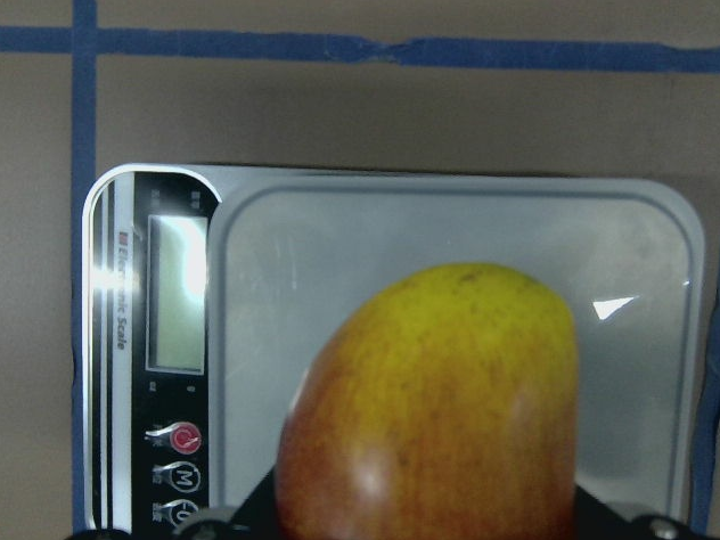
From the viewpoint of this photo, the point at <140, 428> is 7.4 inches away.
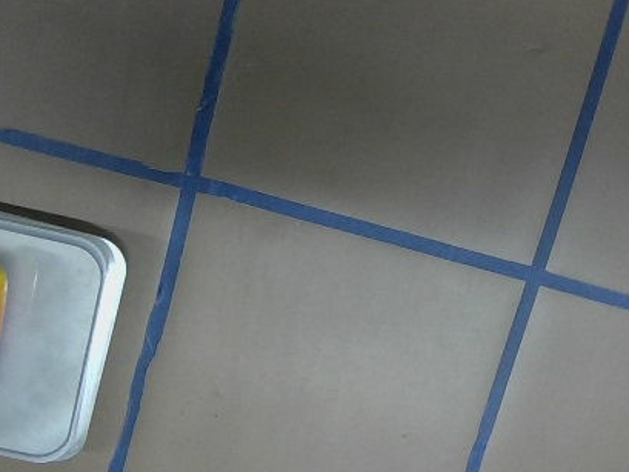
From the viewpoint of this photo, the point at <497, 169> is 18.4 inches away.
